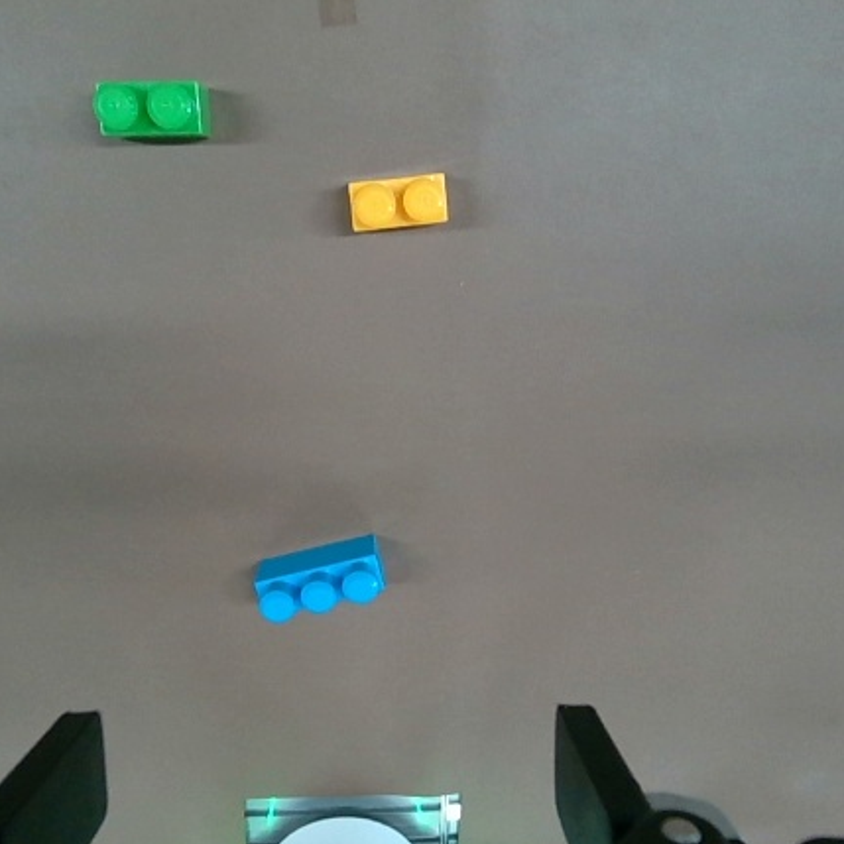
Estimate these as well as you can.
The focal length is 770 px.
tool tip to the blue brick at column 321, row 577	41.5 centimeters.
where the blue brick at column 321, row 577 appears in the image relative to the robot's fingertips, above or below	Above.
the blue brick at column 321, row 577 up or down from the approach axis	Down.
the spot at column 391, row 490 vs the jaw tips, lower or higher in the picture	Higher.
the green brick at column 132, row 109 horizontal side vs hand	Left.
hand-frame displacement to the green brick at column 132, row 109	Left 14.0 centimeters, up 23.1 centimeters, forward 31.4 centimeters.
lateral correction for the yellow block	Right.
